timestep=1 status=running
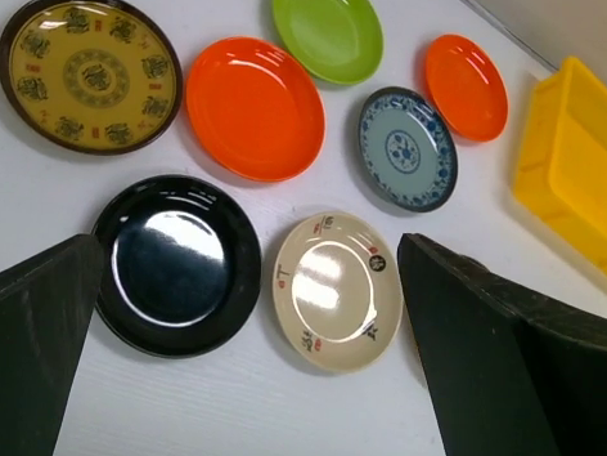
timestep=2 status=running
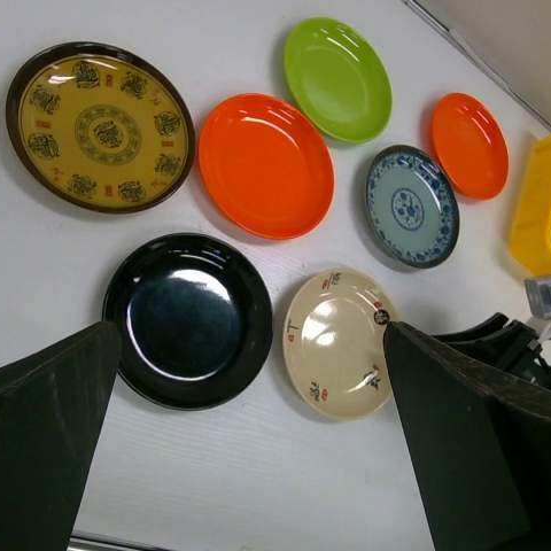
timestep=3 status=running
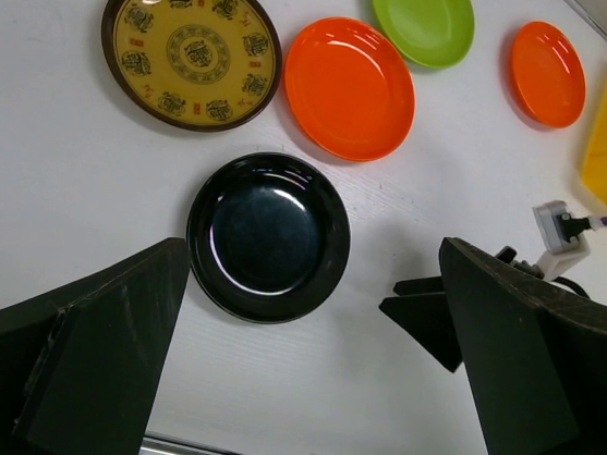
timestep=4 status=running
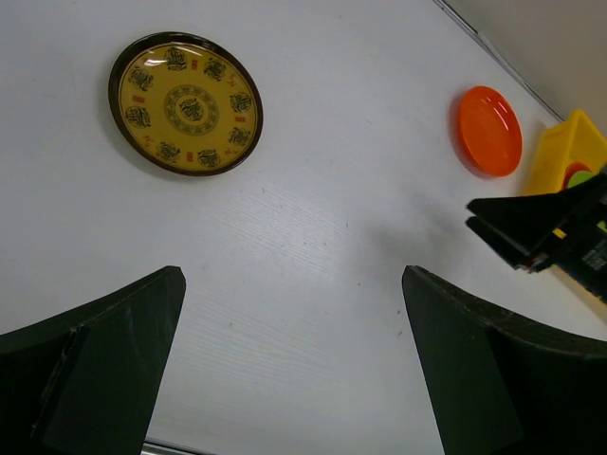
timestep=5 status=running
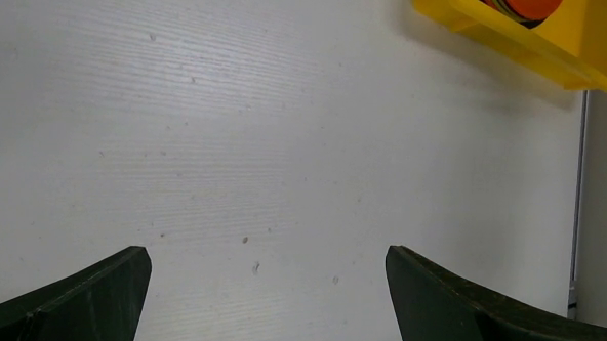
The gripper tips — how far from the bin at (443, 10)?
Estimated at 36.5 cm.

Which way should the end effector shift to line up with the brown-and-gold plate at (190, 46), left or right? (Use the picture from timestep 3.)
From what I can see, left.

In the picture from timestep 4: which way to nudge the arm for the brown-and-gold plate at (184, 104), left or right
That's left.

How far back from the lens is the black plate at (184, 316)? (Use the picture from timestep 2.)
Approximately 38.8 cm.

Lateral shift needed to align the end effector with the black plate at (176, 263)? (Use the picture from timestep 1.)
My estimate is 7.0 cm to the left.

